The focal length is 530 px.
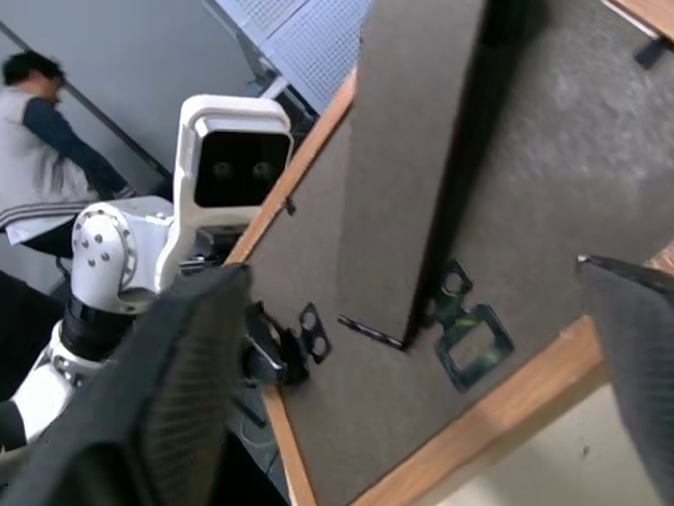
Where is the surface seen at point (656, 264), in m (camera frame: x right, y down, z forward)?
(0.060, 0.002, 0.095)

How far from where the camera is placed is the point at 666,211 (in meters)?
0.10

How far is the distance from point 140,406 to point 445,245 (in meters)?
0.10

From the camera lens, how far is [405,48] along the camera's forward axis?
0.443 feet

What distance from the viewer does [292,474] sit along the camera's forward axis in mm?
189

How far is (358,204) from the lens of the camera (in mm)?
155

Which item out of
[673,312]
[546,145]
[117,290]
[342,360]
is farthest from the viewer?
[117,290]

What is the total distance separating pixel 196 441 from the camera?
0.07 metres

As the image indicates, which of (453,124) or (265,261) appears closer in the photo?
(453,124)

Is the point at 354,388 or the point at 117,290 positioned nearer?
the point at 354,388

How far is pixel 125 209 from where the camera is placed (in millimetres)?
328

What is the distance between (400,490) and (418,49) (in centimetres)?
11.7

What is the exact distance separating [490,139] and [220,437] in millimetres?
96

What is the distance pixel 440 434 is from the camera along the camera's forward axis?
13.4cm

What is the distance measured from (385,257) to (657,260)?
0.07 meters

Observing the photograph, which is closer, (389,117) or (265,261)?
(389,117)

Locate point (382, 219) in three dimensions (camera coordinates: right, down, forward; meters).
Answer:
(0.013, -0.010, 0.150)

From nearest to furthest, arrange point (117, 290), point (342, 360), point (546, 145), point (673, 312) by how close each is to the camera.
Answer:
point (673, 312)
point (546, 145)
point (342, 360)
point (117, 290)

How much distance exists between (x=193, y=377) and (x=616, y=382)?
0.07 m

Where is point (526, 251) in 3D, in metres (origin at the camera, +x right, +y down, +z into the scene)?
(0.045, -0.001, 0.121)

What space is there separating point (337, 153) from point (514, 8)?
8.3cm

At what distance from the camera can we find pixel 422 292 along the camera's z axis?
0.15m

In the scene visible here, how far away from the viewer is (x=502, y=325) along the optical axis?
0.405 ft
